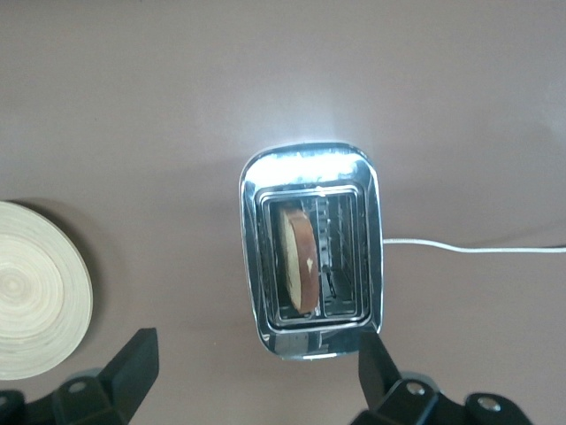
Q: point <429, 233> vs the toaster at <312, 265>, which is further away
A: point <429, 233>
Q: Distance from point <302, 62> to the toaster at <312, 265>? Report lengths in inches.
A: about 13.3 inches
Q: I want to know how far point <302, 62> is from the camera. Report lengths in inches.
A: about 20.4 inches
Q: Seen from the camera, which is farther off, point <292, 243> or point <241, 245>?
A: point <241, 245>
